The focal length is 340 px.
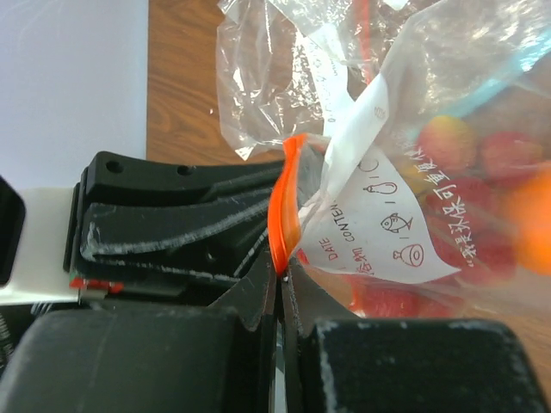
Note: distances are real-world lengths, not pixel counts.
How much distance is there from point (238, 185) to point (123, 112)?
2.114 feet

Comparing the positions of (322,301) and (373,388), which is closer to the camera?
(373,388)

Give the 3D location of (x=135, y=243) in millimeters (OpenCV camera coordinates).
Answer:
(-60, 13, 138)

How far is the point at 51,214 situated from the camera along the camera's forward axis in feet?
0.476

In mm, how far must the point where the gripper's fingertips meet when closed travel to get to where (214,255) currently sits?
33

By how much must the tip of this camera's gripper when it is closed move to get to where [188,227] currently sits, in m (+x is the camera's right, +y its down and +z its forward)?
(-0.040, -0.011, 0.001)

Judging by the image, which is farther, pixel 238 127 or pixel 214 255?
pixel 238 127

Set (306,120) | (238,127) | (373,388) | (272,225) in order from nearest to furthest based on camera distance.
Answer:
1. (373,388)
2. (272,225)
3. (306,120)
4. (238,127)

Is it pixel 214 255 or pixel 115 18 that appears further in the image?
pixel 115 18

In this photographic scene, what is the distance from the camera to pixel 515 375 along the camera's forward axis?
0.030 meters

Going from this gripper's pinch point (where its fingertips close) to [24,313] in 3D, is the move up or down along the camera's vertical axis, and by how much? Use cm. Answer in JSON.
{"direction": "down", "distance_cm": 3.3}

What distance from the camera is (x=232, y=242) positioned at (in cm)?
16.3

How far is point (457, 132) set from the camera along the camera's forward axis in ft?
0.892

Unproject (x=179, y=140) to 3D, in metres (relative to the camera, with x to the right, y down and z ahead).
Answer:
(-0.196, -0.136, 0.645)

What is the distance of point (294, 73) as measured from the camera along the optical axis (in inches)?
16.08

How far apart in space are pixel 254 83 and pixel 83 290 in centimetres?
38.3

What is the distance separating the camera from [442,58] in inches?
10.77

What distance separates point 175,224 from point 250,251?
4.1 cm

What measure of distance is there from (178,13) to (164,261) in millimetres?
563

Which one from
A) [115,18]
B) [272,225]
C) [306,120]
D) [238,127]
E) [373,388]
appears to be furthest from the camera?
[115,18]

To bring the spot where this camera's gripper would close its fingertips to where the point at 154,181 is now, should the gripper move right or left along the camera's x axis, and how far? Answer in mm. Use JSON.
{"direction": "left", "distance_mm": 58}

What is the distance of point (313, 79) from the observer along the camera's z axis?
390mm

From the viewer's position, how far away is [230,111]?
493 millimetres

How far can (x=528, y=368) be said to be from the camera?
1.21 inches

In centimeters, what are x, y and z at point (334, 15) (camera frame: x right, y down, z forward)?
(5.1, -19.4, 33.2)

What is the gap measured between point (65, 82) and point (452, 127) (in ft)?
2.123

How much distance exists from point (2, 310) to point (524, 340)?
39.7 cm
